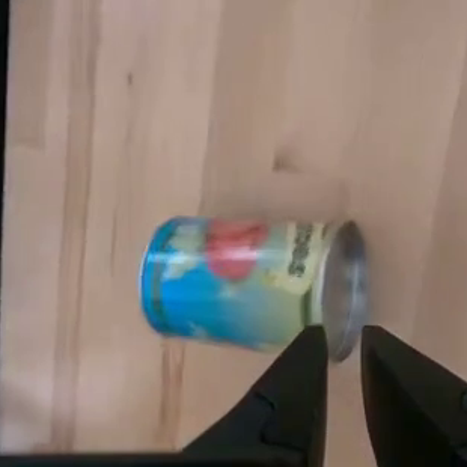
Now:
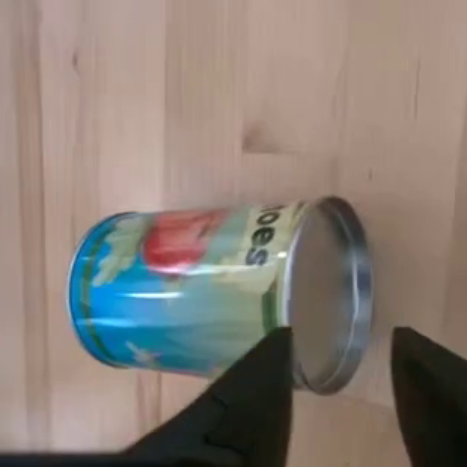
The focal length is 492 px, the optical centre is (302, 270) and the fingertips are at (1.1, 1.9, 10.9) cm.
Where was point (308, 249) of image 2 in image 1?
[333, 259]
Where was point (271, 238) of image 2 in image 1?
[307, 255]
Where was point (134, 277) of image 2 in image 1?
[199, 277]
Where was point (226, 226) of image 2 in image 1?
[271, 242]
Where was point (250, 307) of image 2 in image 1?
[291, 305]
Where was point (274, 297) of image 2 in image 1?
[310, 300]
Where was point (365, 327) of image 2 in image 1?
[361, 315]
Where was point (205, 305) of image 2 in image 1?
[256, 301]
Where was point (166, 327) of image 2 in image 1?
[222, 314]
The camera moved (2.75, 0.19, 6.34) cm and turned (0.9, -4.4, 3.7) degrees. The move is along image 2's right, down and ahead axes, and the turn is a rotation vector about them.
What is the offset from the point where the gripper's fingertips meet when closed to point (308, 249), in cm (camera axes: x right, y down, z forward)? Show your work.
Same point in image 1: (333, 259)
Lens distortion: small
Without the rotation = (333, 259) rotated by (-0.9, 4.4, -3.7) degrees = (371, 263)
Parallax in x = 371 − 308 = 63 px
Pixels from centre = 371 − 302 = 69 px
Depth = (focal length × move right − pixels from centre × move ahead) ÷ parallax = (492 × 2.75 − 69 × 6.34) ÷ 63 = (1353 − 437.46) ÷ 63 = 915.54 ÷ 63 = 14.5 cm
Right of the camera = (x − centre x) × depth ÷ focal length = (308 − 302) × 14.5 ÷ 492 = 0.2 cm
Down from the camera = (y − centre y) × depth ÷ focal length = (249 − 270) × 14.5 ÷ 492 = -0.6 cm
From the fingertips = (right, down, depth) − fingertips = (0.2, -0.6, 14.5) − (1.1, 1.9, 10.9) = (-0.9, -2.5, 3.6) cm
Between the fingers? no
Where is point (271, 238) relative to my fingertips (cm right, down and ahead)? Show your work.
Same point in image 1: (307, 255)
Lens distortion: small
Without the rotation = (307, 255) rotated by (-0.9, 4.4, -3.7) degrees = (344, 261)
Parallax in x = 344 − 271 = 73 px
Pixels from centre = 344 − 302 = 42 px
Depth = (focal length × move right − pixels from centre × move ahead) ÷ parallax = (492 × 2.75 − 42 × 6.34) ÷ 73 = (1353 − 266.28) ÷ 73 = 1086.72 ÷ 73 = 14.9 cm
Right of the camera = (x − centre x) × depth ÷ focal length = (271 − 302) × 14.9 ÷ 492 = -0.9 cm
Down from the camera = (y − centre y) × depth ÷ focal length = (238 − 270) × 14.9 ÷ 492 = -1.0 cm
From the fingertips = (right, down, depth) − fingertips = (-0.9, -1.0, 14.9) − (1.1, 1.9, 10.9) = (-2.0, -2.9, 4.0) cm
Between the fingers? no
